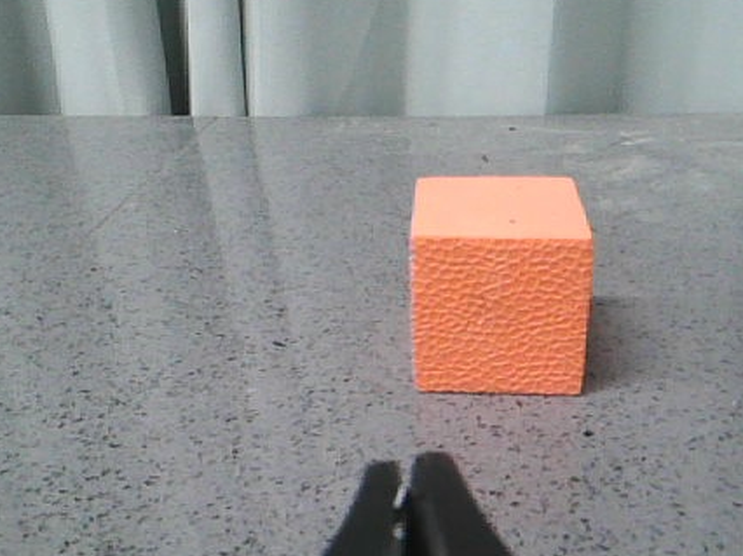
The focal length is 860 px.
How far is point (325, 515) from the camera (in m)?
0.247
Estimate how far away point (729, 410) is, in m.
0.291
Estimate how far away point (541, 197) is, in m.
0.307
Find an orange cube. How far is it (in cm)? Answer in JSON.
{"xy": [503, 246], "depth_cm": 27.5}
